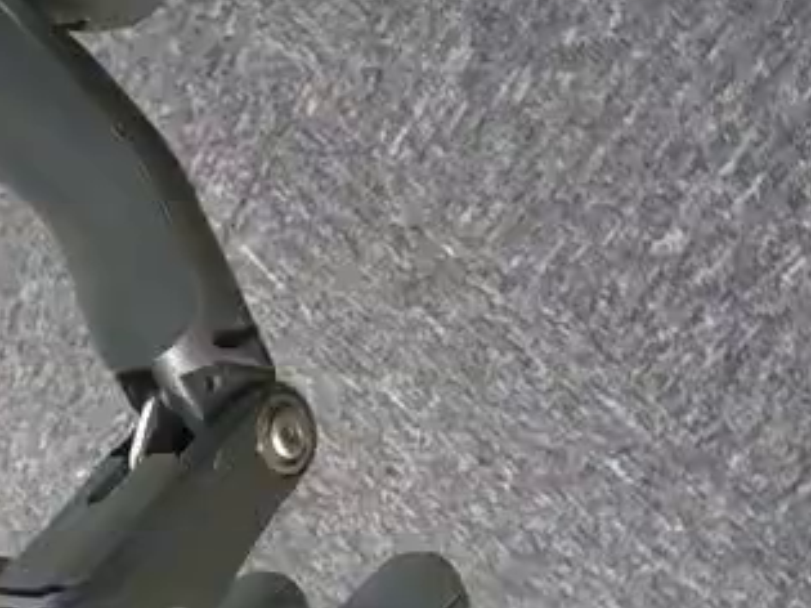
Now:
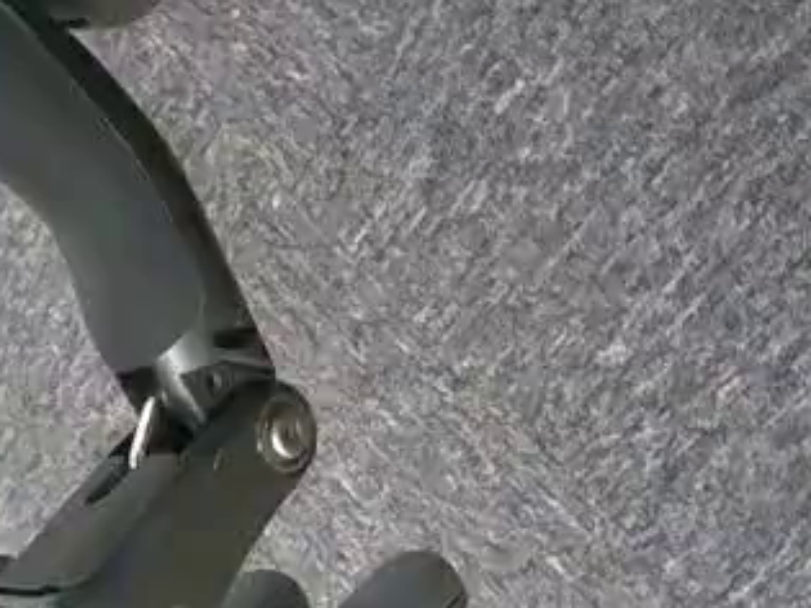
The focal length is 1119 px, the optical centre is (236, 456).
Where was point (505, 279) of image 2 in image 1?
[554, 171]
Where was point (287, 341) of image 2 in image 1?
[327, 251]
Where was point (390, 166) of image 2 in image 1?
[429, 60]
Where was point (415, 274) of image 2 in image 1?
[458, 172]
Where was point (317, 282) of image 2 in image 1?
[357, 188]
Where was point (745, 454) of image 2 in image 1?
out of view
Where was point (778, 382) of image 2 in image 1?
out of view
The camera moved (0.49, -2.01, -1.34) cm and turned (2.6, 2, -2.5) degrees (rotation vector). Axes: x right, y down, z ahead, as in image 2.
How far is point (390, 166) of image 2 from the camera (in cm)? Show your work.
In image 1: (429, 60)
Lens distortion: small
Corrected for the turn = (429, 60) rotated by (-2.6, -2, 2.5) degrees = (402, 126)
Shift in y = 126 - 166 = -40 px
Pixels from centre = 126 - 456 = -330 px
Depth = (focal length * move down - pixels from centre * move ahead) / shift = (1119 * (-2.01) - (-330) * (-1.34)) / (-40) = (-2249.19 - 442.2) / (-40) = -2691.39 / (-40) = 67.3 cm
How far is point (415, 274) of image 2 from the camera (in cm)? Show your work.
In image 1: (458, 172)
Lens distortion: small
Corrected for the turn = (458, 172) rotated by (-2.6, -2, 2.5) degrees = (426, 236)
Shift in y = 236 - 274 = -38 px
Pixels from centre = 236 - 456 = -220 px
Depth = (focal length * move down - pixels from centre * move ahead) / shift = (1119 * (-2.01) - (-220) * (-1.34)) / (-38) = (-2249.19 - 294.8) / (-38) = -2543.99 / (-38) = 66.9 cm
